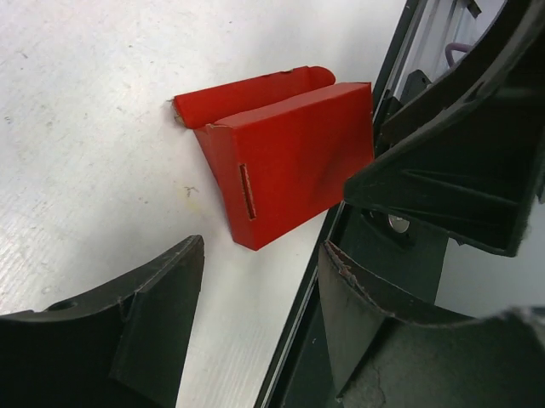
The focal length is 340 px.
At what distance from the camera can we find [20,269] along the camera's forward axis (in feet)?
0.54

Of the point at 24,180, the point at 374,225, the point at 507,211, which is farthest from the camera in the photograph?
the point at 374,225

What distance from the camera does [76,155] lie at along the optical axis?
0.610 feet

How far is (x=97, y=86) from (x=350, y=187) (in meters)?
0.16

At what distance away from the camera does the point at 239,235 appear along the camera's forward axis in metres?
0.22

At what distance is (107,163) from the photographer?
194mm

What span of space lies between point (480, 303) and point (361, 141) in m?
0.27

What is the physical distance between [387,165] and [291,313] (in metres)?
0.14

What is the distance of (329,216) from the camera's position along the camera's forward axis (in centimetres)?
27.9

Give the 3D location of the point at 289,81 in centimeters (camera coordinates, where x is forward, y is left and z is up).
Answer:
(26.4, -1.5, 10.0)

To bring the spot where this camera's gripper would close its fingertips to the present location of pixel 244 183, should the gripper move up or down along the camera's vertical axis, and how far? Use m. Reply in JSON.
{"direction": "up", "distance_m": 0.031}

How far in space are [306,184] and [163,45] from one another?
13.4 centimetres

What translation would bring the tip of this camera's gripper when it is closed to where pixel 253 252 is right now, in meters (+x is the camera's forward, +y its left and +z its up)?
(0.085, 0.007, -0.014)

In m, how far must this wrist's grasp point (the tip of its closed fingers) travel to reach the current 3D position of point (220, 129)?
0.07

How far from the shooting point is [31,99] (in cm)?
17.9

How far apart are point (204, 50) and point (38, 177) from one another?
138 mm

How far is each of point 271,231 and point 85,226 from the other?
0.11 meters

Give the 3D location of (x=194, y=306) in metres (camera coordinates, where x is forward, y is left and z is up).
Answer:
(0.135, 0.031, -0.040)

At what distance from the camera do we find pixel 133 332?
7.8 cm

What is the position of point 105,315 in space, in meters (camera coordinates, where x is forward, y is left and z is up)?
(0.066, 0.033, -0.022)

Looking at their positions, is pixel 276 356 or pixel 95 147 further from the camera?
pixel 276 356

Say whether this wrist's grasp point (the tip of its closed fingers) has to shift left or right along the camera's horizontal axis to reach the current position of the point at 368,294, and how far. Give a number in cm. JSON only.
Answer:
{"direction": "right", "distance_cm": 3.0}

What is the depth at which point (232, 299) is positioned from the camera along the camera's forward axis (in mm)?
221

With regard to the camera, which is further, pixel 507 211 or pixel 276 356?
pixel 276 356

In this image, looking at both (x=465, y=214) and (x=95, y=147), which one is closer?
(x=465, y=214)

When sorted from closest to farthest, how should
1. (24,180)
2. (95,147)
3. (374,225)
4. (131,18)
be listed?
(24,180)
(95,147)
(131,18)
(374,225)

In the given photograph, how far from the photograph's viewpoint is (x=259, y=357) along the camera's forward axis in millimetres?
225
